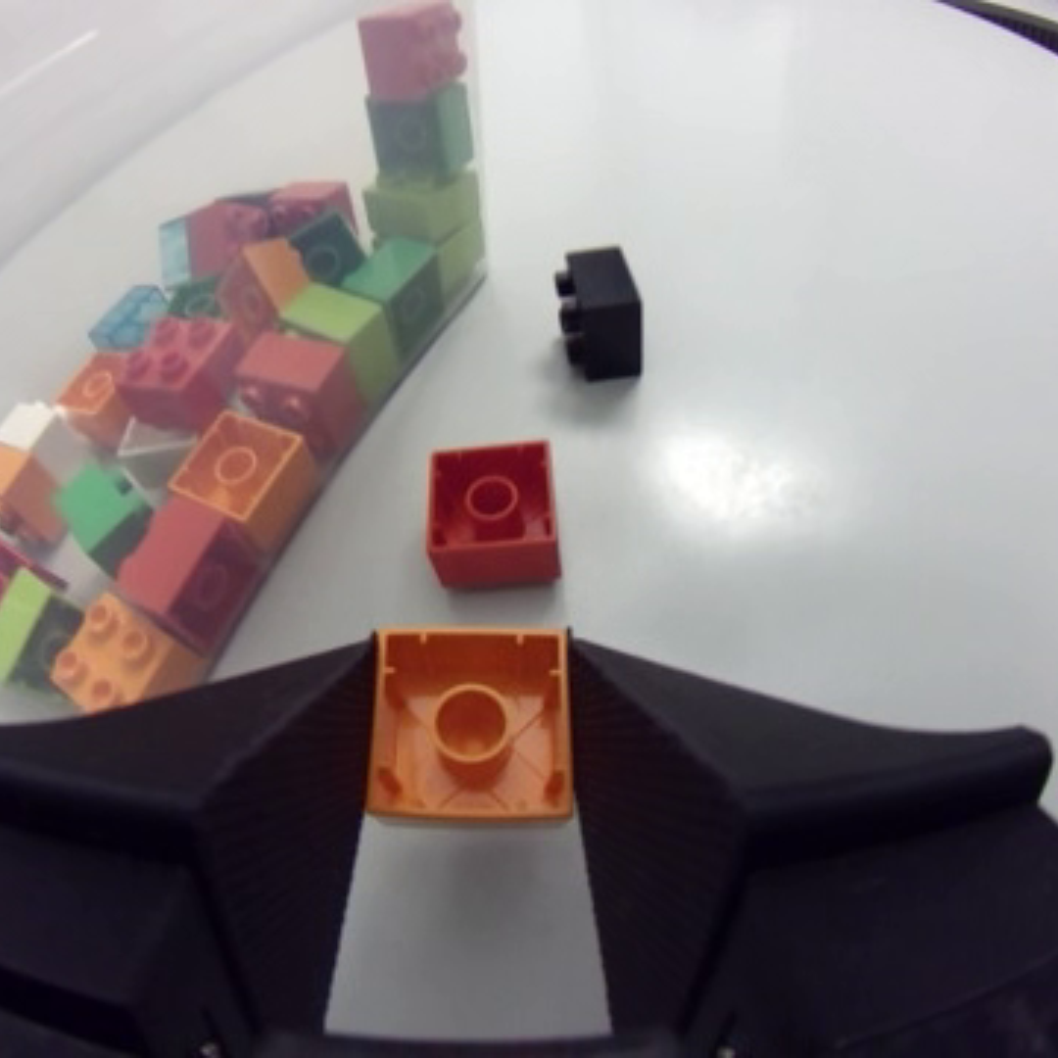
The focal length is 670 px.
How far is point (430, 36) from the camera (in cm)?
16.8
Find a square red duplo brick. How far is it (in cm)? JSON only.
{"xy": [495, 512], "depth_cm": 17.4}
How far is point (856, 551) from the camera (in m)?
0.160
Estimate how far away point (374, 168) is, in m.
0.169
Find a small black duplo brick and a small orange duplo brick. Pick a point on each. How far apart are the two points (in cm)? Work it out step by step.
Small black duplo brick: pixel (603, 310), depth ≈ 18.9 cm
Small orange duplo brick: pixel (471, 724), depth ≈ 9.9 cm
Gap across the image ≈ 9.7 cm
Depth gap = 18.9 − 9.9 = 9.0 cm
Total distance = √(gap across the image² + depth gap²) = √(9.7² + 9.0²) = 13.2 cm
